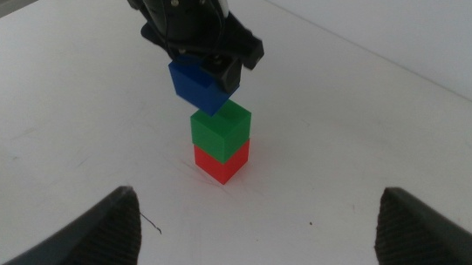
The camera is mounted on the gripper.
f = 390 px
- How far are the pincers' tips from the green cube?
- 31.9 cm
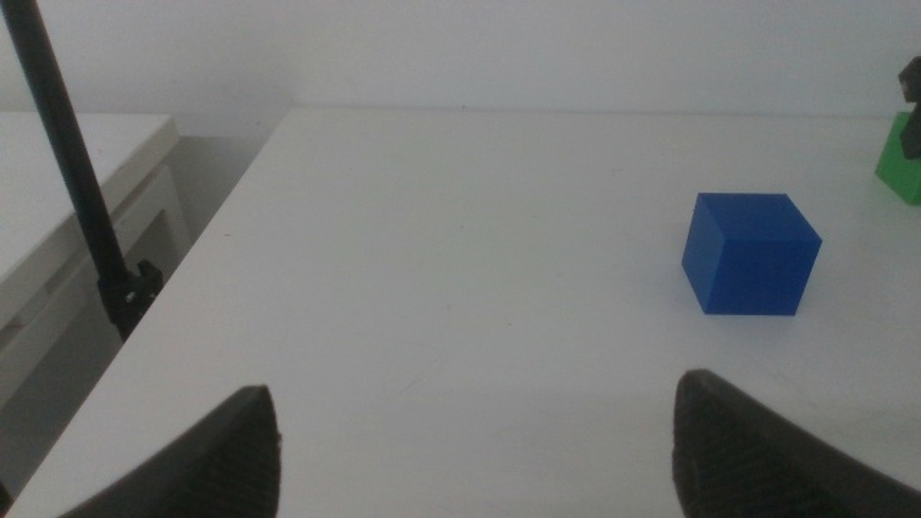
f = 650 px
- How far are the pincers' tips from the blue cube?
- 26.0 cm
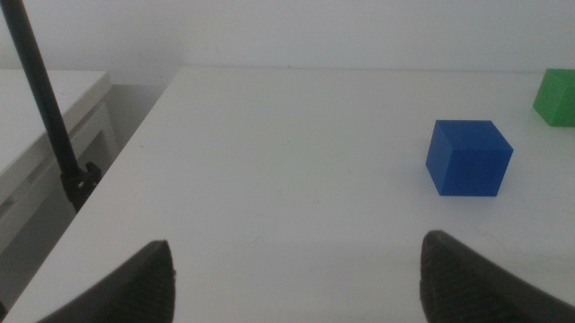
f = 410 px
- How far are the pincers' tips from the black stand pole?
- 42.0 cm
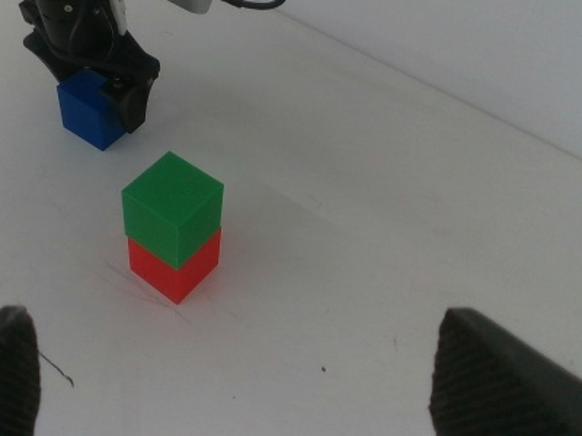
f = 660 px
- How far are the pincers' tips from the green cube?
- 32.6 cm
